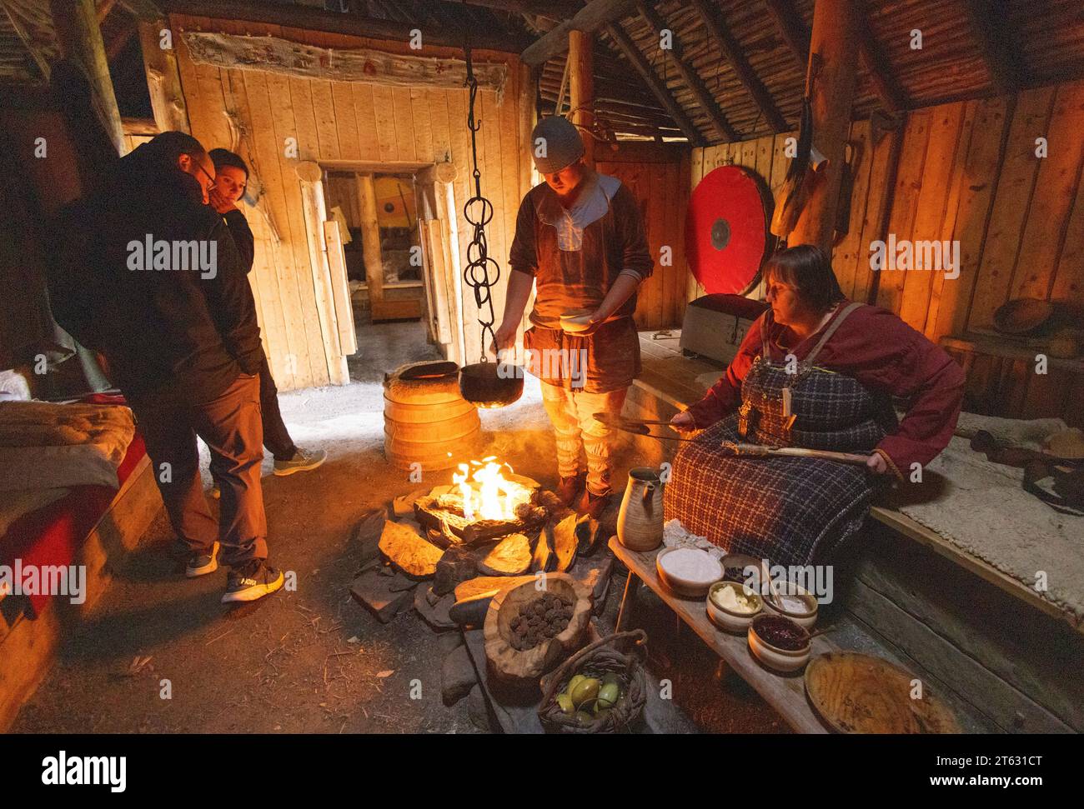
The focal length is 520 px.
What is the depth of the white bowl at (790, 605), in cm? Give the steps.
Endpoints: (767, 589), (817, 616)
True span ~ 23.2 cm
Apparent span = sqrt((817 - 767)**2 + (616 - 589)**2) = 57 px
Depth = focal length * true span / apparent span = 520 * 23.2 / 57 = 211.6 cm
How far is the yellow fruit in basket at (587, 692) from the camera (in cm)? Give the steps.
Endpoints: (581, 676), (581, 707)
True span ~ 13.2 cm
Apparent span = 707 - 676 = 31 px
Depth = focal length * true span / apparent span = 520 * 13.2 / 31 = 221.4 cm
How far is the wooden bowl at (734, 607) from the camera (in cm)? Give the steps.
Endpoints: (706, 605), (763, 605)
True span ~ 23.4 cm
Apparent span = 763 - 706 = 57 px
Depth = focal length * true span / apparent span = 520 * 23.4 / 57 = 213.5 cm
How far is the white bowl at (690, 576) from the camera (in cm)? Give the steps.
Endpoints: (657, 571), (725, 571)
True span ~ 30.2 cm
Apparent span = 725 - 657 = 68 px
Depth = focal length * true span / apparent span = 520 * 30.2 / 68 = 230.9 cm
